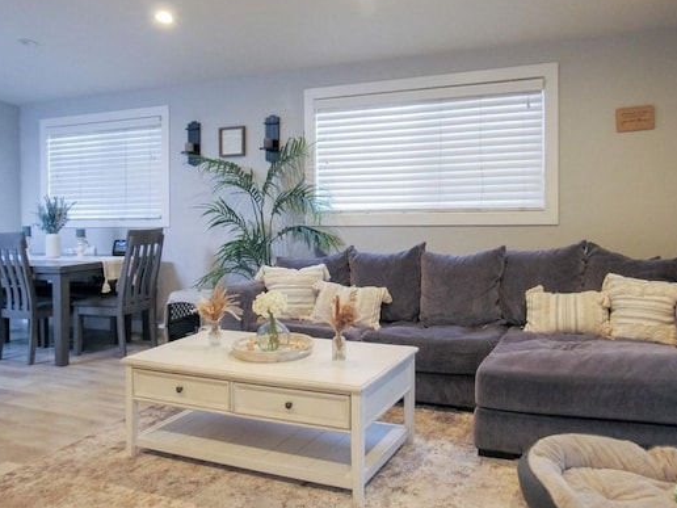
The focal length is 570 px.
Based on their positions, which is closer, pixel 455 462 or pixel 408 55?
pixel 455 462

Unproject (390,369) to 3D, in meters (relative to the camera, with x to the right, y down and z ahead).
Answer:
(0.23, 0.50, 2.49)

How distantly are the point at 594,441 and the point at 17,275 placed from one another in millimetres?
4187

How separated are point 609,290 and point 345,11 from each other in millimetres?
2389

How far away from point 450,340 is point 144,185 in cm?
355

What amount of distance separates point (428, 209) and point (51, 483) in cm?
296

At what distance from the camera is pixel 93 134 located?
18.7ft

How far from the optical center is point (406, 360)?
2.73 m

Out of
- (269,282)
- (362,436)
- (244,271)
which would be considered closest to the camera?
(362,436)

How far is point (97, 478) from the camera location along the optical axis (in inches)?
98.4

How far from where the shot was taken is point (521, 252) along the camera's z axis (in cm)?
371

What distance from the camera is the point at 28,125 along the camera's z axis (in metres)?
6.04

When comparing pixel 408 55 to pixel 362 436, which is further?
pixel 408 55

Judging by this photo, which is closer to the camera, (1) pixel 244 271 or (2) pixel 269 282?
(2) pixel 269 282

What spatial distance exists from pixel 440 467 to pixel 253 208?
3.00m

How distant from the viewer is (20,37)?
14.5 feet

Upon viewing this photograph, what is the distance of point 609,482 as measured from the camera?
2.09 metres

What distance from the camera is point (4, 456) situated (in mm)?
2783

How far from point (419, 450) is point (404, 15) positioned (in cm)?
266

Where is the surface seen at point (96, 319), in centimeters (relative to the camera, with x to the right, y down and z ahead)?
(-241, 65, 576)

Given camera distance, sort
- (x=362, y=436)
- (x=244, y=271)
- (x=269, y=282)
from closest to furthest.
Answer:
(x=362, y=436), (x=269, y=282), (x=244, y=271)

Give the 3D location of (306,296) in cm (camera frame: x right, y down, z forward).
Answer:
(-22, 29, 393)

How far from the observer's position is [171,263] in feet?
17.6
